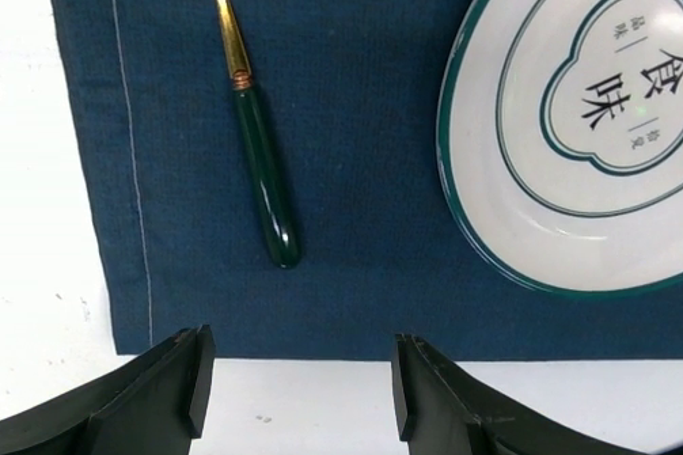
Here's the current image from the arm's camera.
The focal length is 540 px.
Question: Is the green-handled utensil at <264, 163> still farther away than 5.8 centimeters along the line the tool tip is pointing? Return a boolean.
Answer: True

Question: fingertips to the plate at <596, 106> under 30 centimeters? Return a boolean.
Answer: True

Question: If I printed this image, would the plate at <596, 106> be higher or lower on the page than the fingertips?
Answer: Higher.

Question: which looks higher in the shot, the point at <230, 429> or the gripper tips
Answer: The gripper tips.

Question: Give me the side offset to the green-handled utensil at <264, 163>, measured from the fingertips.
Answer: 1.8 centimeters to the left.

